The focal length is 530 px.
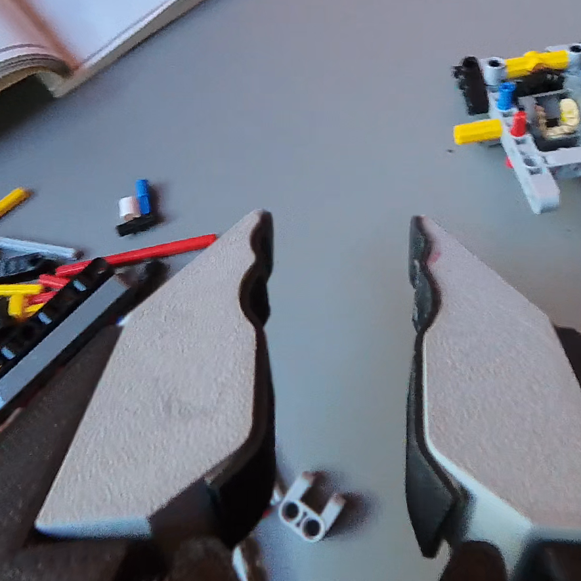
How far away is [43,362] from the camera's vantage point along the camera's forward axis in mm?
193

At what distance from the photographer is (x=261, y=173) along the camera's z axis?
221 mm

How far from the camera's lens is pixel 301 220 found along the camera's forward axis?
0.209m

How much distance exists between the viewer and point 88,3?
10.60 inches

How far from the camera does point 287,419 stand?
18.2 centimetres

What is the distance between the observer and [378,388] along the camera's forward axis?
0.590ft
